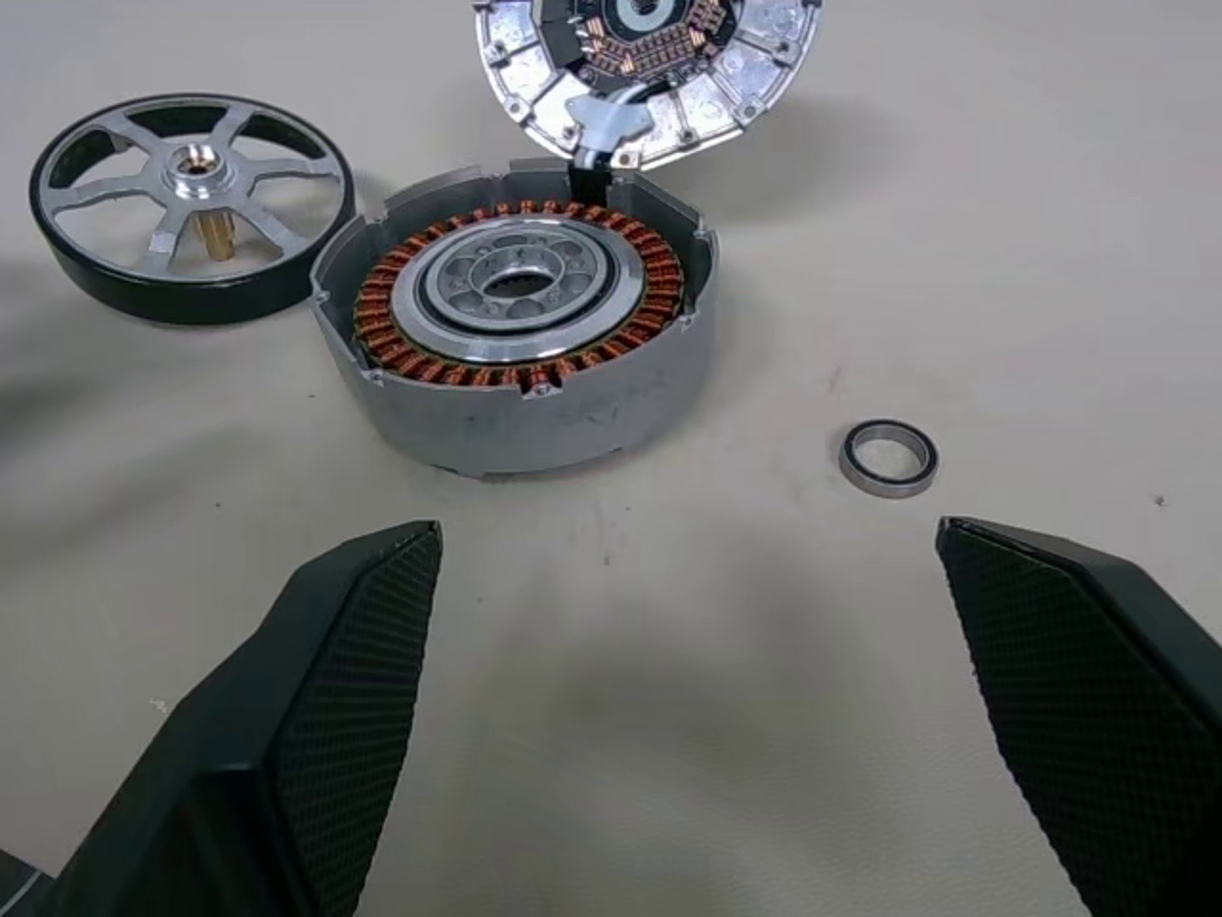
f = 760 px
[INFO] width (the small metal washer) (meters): 0.02
